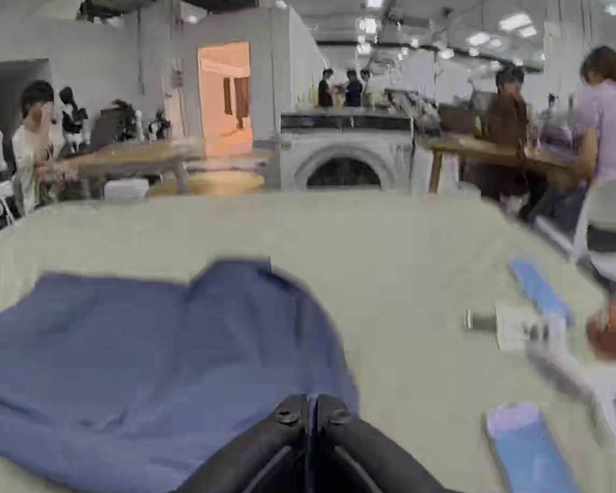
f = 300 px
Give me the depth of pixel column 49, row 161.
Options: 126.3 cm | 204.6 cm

126.3 cm

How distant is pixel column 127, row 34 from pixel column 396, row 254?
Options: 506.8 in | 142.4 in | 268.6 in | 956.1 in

268.6 in

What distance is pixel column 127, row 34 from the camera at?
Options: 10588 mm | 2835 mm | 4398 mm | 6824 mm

4398 mm

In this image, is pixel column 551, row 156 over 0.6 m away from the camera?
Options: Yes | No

Yes

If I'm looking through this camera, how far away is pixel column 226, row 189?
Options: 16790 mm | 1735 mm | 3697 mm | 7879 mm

1735 mm

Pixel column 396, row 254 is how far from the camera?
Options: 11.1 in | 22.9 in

22.9 in

